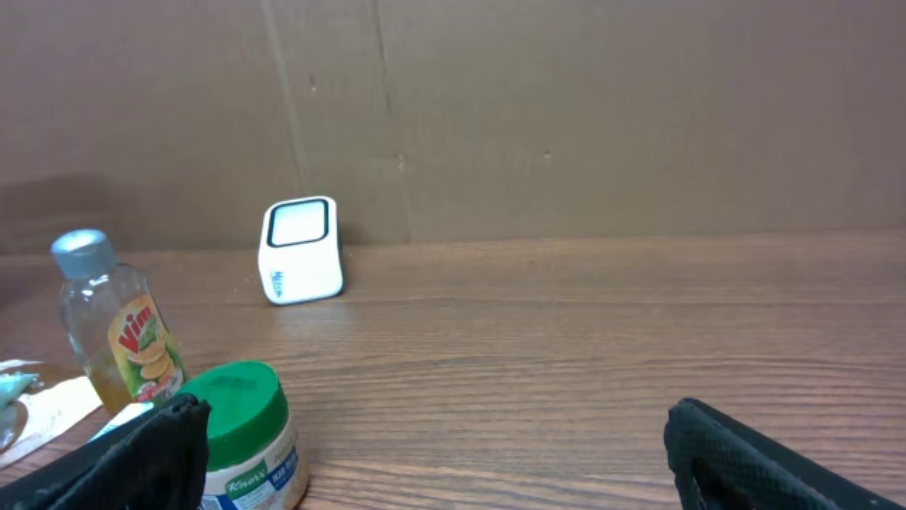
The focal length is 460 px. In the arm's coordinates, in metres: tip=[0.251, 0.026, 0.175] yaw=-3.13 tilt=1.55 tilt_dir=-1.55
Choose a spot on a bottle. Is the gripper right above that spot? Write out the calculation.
Bottle: at (123, 344)
Spot straight below the gripper: below the image
Error right in the image ≈ -0.245 m
Error up in the image ≈ 0.191 m
Image right, in the arm's axes = (cos(yaw), sin(yaw)) = (cos(-3.13), sin(-3.13)) = (-1.000, -0.012)
Image up, in the arm's axes = (-sin(yaw), cos(yaw)) = (0.012, -1.000)
Move = error right × image right + error up × image up = -0.245 × (-1.000, -0.012) + 0.191 × (0.012, -1.000) = (0.247, -0.188) m
New position = tip + move = (0.251, 0.026) + (0.247, -0.188) = (0.498, -0.162) m
Length of the move = √(0.247² + (-0.188)²) = 0.310 m
Lined up (within 0.02 m)? 0.310 ≥ 0.02, so no
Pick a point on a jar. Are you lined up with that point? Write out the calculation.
Jar: at (256, 476)
Spot straight below the gripper: below the image
Error right in the image ≈ -0.124 m
Error up in the image ≈ 0.105 m
Image right, in the arm's axes = (cos(yaw), sin(yaw)) = (cos(-3.13), sin(-3.13)) = (-1.000, -0.012)
Image up, in the arm's axes = (-sin(yaw), cos(yaw)) = (0.012, -1.000)
Move = error right × image right + error up × image up = -0.124 × (-1.000, -0.012) + 0.105 × (0.012, -1.000) = (0.125, -0.104) m
New position = tip + move = (0.251, 0.026) + (0.125, -0.104) = (0.376, -0.078) m
Length of the move = √(0.125² + (-0.104)²) = 0.163 m
Lined up (within 0.02 m)? 0.163 ≥ 0.02, so no
